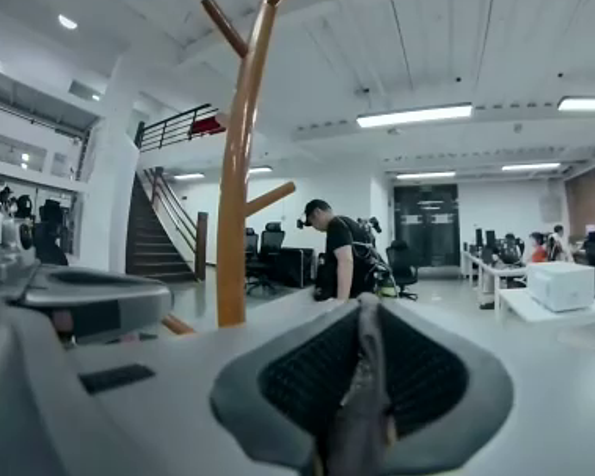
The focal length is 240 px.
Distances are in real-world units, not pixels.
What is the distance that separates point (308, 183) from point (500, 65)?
374.1 cm

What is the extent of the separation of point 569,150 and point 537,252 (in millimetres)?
2480

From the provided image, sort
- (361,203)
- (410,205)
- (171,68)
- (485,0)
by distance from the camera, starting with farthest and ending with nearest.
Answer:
(410,205) > (361,203) > (171,68) > (485,0)

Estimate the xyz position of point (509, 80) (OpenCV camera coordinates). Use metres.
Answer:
(2.076, -1.536, 1.387)

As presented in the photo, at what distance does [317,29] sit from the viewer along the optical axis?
1.411 metres

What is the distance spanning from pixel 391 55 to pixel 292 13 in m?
0.993

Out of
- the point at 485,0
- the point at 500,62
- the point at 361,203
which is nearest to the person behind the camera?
the point at 485,0

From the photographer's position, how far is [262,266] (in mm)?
4348

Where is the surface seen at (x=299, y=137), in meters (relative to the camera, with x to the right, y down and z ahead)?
(-0.029, -1.504, 3.433)

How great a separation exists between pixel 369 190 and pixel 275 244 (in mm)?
1907

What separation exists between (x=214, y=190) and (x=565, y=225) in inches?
296.84

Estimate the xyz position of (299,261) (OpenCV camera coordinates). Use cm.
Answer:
(2.3, 41.9, 436.2)

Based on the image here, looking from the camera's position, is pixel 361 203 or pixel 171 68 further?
pixel 361 203

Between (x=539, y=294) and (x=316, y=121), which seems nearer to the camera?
(x=539, y=294)

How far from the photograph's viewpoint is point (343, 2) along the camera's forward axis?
93.3 cm

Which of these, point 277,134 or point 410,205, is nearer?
point 277,134

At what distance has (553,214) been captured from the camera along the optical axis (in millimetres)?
2944

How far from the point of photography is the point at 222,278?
10.79 inches

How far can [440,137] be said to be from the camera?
2991 millimetres

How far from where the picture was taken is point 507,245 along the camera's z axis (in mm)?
2289

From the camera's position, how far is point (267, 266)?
4369mm

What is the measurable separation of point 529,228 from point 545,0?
14.438 ft

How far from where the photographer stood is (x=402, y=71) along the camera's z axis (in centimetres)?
172.9
